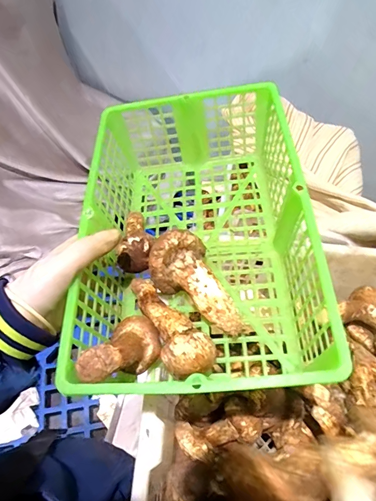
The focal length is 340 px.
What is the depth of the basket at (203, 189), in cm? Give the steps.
Opposite edges: (209, 90), (209, 392)
Physical size ≈ 32.6 cm
Size in the image = 392 - 90 = 302 px
Distance = focal length × physical size / size in the image = 340 × 32.6 / 302 = 36.7 cm
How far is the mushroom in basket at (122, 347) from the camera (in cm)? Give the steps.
Opposite edges: (82, 383), (154, 326)
Physical size ≈ 7.9 cm
Size in the image = √((154 - 82)² + (383 - 326)²) = 92 px
Distance = focal length × physical size / size in the image = 340 × 7.9 / 92 = 29.2 cm
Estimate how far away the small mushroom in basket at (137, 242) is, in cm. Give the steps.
Opposite edges: (139, 212), (127, 273)
Physical size ≈ 7.3 cm
Size in the image = √((139 - 127)² + (273 - 212)²) = 62 px
Distance = focal length × physical size / size in the image = 340 × 7.3 / 62 = 40.0 cm
